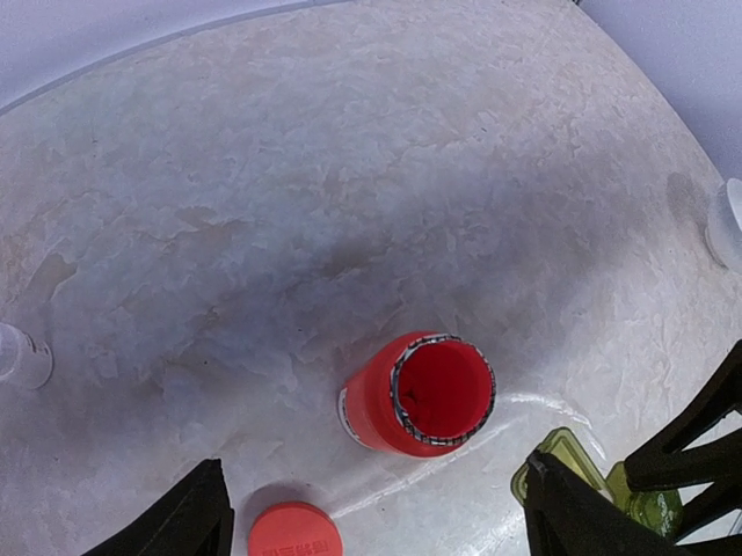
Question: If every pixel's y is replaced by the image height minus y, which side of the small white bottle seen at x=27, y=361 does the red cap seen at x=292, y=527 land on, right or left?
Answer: Right.

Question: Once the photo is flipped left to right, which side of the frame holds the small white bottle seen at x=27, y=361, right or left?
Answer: Right.

